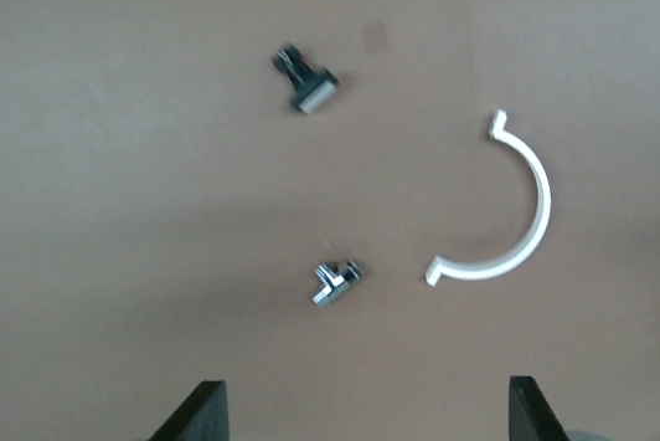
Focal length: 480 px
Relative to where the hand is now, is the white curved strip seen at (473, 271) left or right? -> Right
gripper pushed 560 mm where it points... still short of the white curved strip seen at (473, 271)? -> Nope
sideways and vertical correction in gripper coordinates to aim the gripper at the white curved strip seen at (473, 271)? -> 88 mm to the right and 38 mm down
